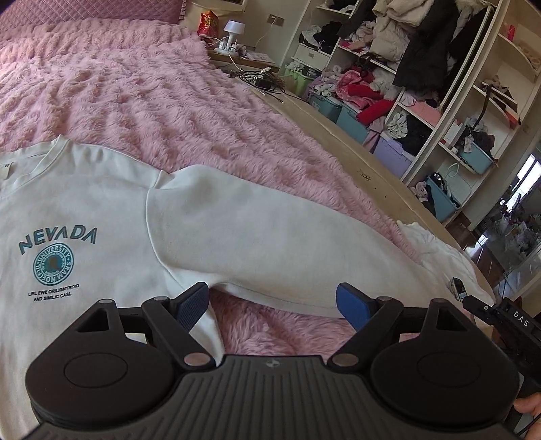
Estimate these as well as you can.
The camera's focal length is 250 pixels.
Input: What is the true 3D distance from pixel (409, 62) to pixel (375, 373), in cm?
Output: Approx. 185.9 cm.
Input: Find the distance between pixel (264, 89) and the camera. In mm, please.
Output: Approx. 984 mm.
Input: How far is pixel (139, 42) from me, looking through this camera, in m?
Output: Approx. 0.885 m.
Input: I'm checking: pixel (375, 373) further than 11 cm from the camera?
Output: No.
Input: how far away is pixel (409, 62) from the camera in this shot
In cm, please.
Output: Approx. 124.7 cm.
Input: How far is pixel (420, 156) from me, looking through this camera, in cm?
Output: Approx. 139.6 cm.
